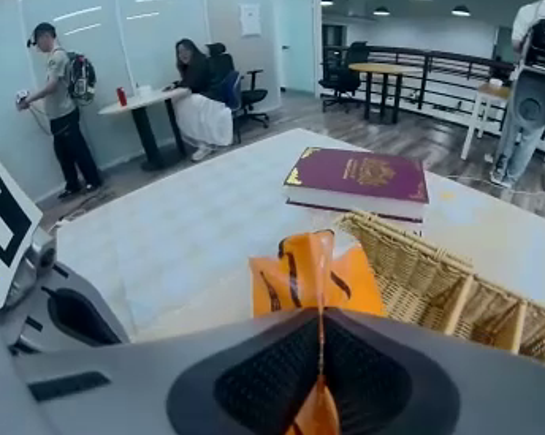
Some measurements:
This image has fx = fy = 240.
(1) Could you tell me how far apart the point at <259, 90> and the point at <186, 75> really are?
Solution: around 0.98 m
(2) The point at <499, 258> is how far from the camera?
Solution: around 0.29 m
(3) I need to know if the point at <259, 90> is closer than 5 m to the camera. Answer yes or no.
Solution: yes
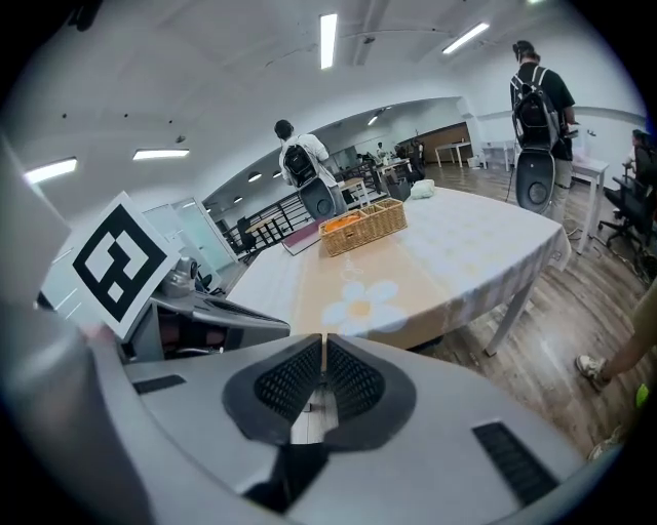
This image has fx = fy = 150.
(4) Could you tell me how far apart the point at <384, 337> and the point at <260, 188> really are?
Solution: around 5.27 m
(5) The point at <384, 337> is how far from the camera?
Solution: around 0.24 m
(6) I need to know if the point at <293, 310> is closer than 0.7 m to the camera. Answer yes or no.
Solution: yes
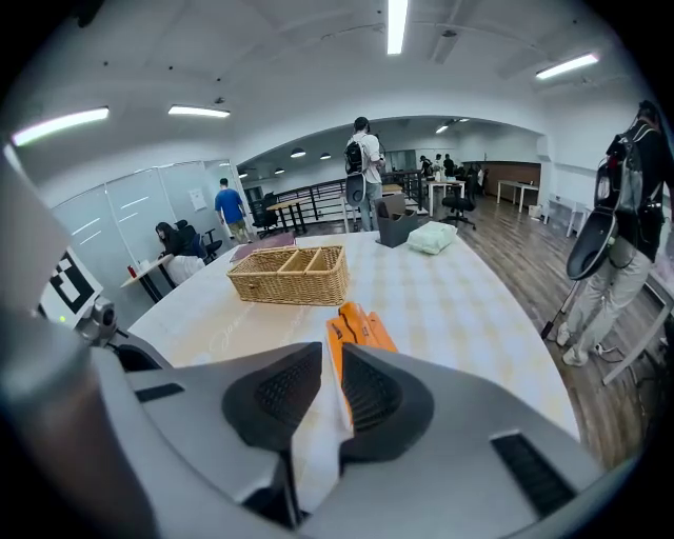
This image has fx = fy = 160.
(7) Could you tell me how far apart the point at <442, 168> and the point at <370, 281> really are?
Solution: around 3.78 m
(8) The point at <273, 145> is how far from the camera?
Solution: around 2.94 m
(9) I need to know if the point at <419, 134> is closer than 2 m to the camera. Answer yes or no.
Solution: no
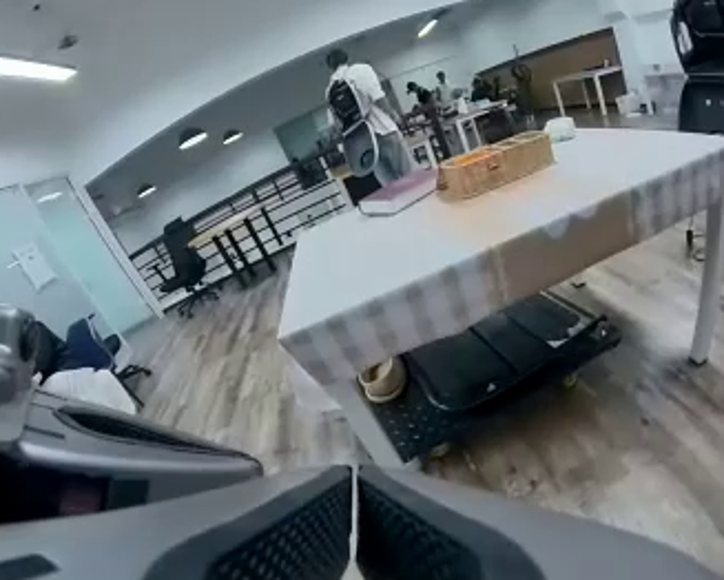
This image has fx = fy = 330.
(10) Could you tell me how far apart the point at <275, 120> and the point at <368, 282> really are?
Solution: around 4.84 m
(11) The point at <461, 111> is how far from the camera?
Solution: around 3.88 m
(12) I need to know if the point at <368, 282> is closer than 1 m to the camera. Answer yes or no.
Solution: yes
